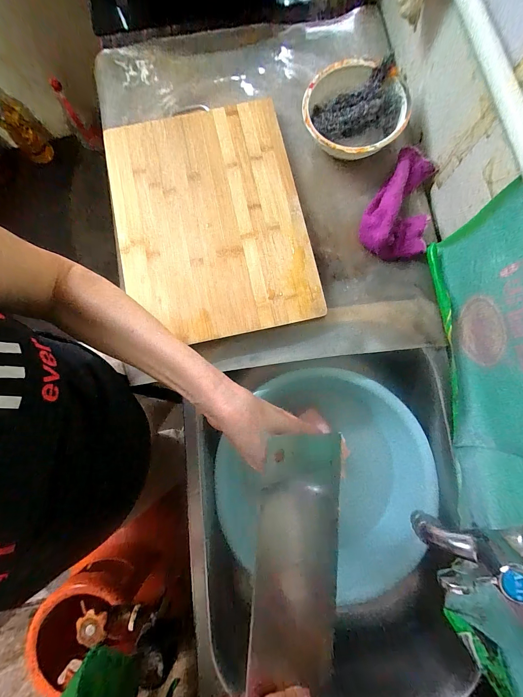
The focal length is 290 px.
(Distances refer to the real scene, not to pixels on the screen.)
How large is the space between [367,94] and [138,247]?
0.416 m

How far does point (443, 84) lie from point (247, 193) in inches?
12.45

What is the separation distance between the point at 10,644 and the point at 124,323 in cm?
117.5

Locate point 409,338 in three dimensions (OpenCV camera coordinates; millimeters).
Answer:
(218, -15, 428)

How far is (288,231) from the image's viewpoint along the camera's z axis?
44.3 centimetres

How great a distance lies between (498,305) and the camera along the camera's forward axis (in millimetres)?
339

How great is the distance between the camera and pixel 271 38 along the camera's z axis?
52.0cm

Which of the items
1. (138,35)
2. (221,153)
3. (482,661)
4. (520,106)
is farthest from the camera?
(138,35)

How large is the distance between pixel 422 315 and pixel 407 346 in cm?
5.2

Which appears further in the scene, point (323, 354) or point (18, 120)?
point (18, 120)

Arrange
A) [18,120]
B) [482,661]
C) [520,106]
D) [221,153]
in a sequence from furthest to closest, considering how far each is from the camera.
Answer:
[18,120]
[221,153]
[482,661]
[520,106]

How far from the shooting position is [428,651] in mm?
422

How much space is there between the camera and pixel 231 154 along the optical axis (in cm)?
46.4

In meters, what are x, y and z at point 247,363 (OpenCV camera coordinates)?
(-0.021, 0.023, 0.442)

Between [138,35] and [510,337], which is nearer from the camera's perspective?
[510,337]

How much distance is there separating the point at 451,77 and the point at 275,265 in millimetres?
347

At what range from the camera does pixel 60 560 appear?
0.342m

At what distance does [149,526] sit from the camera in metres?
0.671

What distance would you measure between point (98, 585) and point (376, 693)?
47.0cm

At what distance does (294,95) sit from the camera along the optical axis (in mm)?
502

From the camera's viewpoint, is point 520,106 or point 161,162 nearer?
point 520,106

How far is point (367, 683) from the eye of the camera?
411 mm

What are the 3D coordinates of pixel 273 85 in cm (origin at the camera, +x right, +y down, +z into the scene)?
(2.1, -46.7, 51.6)
